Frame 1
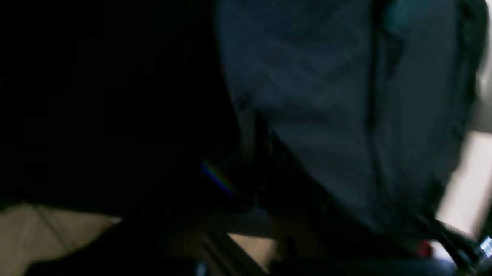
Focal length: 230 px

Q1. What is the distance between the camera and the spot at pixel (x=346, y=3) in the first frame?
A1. The depth is 0.243 meters.

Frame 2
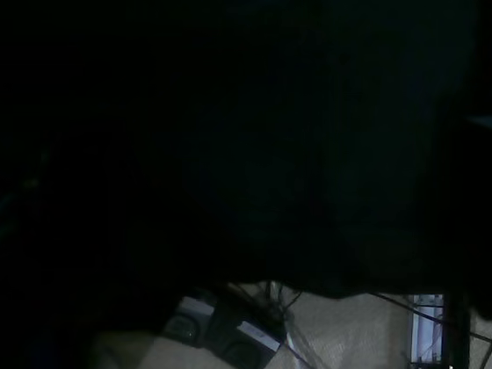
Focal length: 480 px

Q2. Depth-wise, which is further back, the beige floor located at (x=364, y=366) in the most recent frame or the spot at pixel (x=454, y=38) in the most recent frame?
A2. The beige floor located at (x=364, y=366) in the most recent frame is the farther one.

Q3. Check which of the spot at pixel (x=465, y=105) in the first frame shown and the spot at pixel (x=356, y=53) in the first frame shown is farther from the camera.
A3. The spot at pixel (x=465, y=105) in the first frame shown is deeper.

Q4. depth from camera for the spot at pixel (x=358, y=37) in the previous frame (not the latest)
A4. Around 0.259 meters.

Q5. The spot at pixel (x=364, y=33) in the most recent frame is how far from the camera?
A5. Depth: 0.172 meters.

